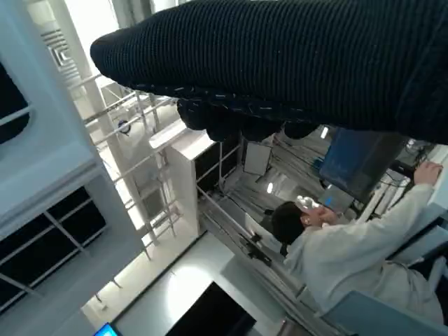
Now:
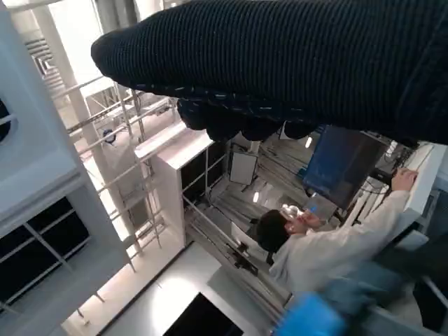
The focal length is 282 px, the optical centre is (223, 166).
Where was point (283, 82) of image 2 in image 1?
on the gripper
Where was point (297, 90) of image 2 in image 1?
on the gripper
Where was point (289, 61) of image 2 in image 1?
on the gripper
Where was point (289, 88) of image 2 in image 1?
on the gripper
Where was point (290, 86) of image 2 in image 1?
on the gripper
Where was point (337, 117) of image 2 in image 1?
on the gripper
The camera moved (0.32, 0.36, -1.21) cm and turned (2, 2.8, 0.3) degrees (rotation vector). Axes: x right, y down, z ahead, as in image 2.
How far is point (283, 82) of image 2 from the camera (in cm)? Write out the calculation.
Match in image 1: it moves with the camera, so can't triangulate
Estimated depth ≈ 6.5 cm
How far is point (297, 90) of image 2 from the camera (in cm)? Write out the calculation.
Match in image 1: it moves with the camera, so can't triangulate
Estimated depth ≈ 6.4 cm
